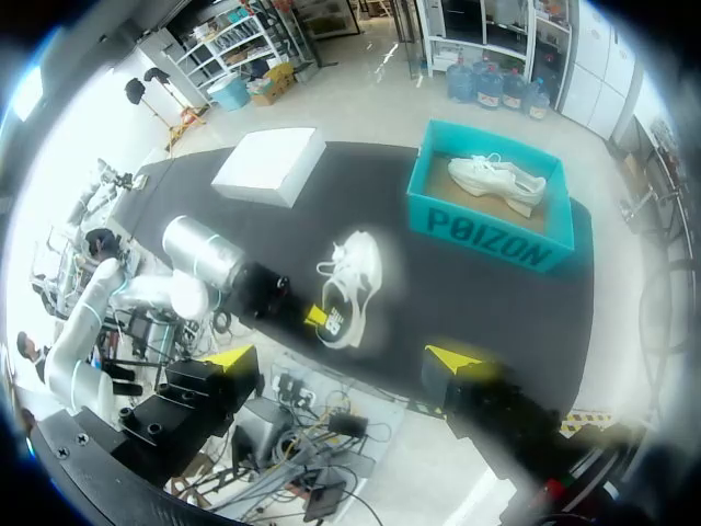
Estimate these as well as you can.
1. dist the surface at (447,149) to the surface at (352,439)?
A: 316.2 centimeters
B: 484.1 centimeters
C: 134.9 centimeters
D: 206.5 centimeters
C
2. For this image, is the surface at (310,83) less than 180 centimeters away from the camera?
A: No
B: Yes
A
3. How do the surface at (420,77) and the surface at (447,149) compare, which is closer to the camera?
A: the surface at (447,149)
B: the surface at (420,77)
A
4. What distance is the surface at (240,107) from the camera at?
A: 286.9 centimeters
B: 1155.4 centimeters
C: 575.7 centimeters
A
5. Where along the depth axis is the surface at (264,178), counting from the camera?
A: 99.4 centimeters
B: 67.9 centimeters
B
6. How far is the surface at (289,324) from me, looking through this camera?
A: 17.1 centimeters
B: 59.9 centimeters
C: 32.0 centimeters
D: 9.2 centimeters
B
7. From the camera's point of view, is the surface at (352,439) more than 50 centimeters away?
A: Yes
B: No
A
